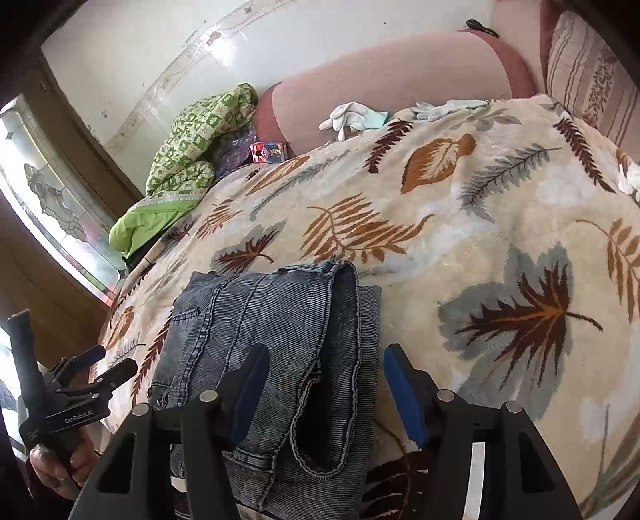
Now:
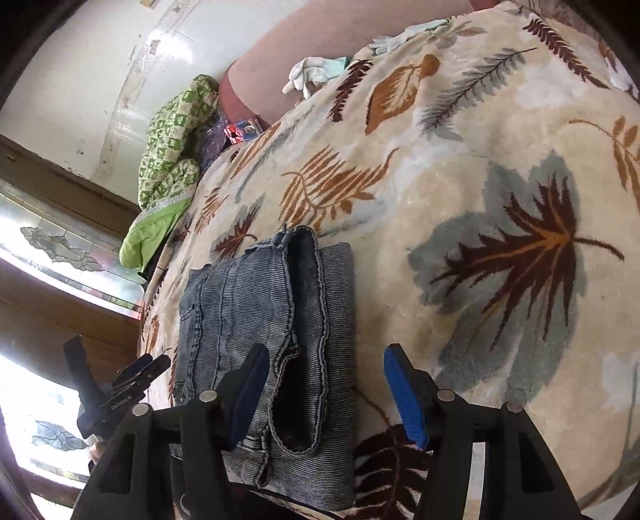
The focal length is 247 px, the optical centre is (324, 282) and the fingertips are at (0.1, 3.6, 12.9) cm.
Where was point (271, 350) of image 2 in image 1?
[295, 370]
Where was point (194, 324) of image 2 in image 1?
[199, 327]
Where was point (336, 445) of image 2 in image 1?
[356, 468]
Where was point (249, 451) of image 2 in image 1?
[253, 470]
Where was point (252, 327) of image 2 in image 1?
[274, 344]
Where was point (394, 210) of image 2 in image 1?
[427, 267]
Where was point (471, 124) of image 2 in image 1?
[499, 209]
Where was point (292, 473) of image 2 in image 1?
[300, 496]
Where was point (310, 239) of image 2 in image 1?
[351, 275]
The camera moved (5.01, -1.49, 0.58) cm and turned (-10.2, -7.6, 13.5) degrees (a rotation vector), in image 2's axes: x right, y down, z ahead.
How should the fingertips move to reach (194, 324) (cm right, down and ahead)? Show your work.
In image 1: (199, 327)
Lens distortion: too large to triangulate
Depth by eye ≈ 21.2 cm
Right of the camera ≈ -12.6 cm
Down from the camera ≈ 4.0 cm
Offset = (right, down, depth) - fingertips = (-12.6, 4.0, 21.2) - (0.1, 3.6, 12.9) = (-12.7, 0.4, 8.3) cm
Between the fingers? no
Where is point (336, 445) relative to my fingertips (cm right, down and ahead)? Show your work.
In image 1: (356, 468)
Lens distortion: too large to triangulate
Depth by eye ≈ 12.0 cm
Right of the camera ≈ 0.7 cm
Down from the camera ≈ 9.4 cm
Offset = (right, down, depth) - fingertips = (0.7, 9.4, 12.0) - (0.1, 3.6, 12.9) = (0.6, 5.8, -0.9) cm
Between the fingers? no
